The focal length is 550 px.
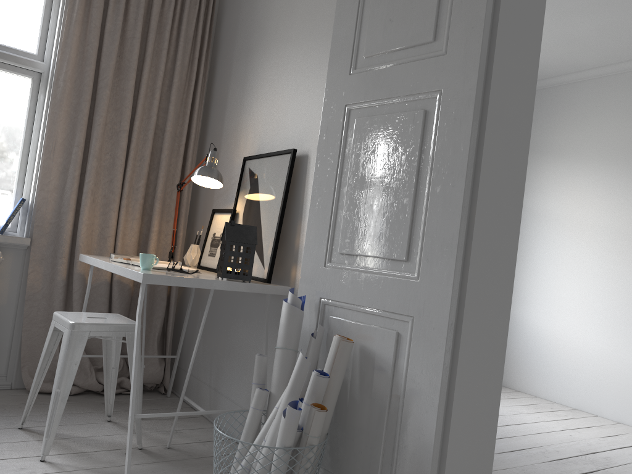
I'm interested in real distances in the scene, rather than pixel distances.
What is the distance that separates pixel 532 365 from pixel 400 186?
357 cm

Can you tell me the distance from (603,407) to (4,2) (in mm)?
4844

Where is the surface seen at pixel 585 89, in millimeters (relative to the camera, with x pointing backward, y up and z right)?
(-4667, 1244, 2297)

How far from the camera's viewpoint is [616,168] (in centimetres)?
436

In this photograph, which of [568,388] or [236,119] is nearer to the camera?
[236,119]

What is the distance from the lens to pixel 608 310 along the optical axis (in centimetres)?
426

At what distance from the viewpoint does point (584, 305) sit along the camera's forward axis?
14.5ft

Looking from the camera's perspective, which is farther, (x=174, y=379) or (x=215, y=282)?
(x=174, y=379)

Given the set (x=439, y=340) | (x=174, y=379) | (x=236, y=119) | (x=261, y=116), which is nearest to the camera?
(x=439, y=340)

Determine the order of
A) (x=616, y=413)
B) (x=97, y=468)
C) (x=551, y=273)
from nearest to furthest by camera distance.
(x=97, y=468) → (x=616, y=413) → (x=551, y=273)

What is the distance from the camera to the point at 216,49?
352 centimetres

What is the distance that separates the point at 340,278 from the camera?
1.93 meters

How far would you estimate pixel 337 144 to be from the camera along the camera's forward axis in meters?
2.03

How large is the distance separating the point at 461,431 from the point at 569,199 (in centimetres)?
357

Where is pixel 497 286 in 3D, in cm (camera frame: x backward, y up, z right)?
(-172, -16, 57)

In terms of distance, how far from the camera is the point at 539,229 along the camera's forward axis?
15.9 ft

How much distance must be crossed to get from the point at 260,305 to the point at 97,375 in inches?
44.0

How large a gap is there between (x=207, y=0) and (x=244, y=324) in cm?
209

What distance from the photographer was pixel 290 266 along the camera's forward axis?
96.4 inches

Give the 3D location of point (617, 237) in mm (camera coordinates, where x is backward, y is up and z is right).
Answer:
(-4280, -22, 2358)

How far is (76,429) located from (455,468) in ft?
5.70

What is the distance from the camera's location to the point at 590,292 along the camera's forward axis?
4.39 m

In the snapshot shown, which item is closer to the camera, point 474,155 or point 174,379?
point 474,155
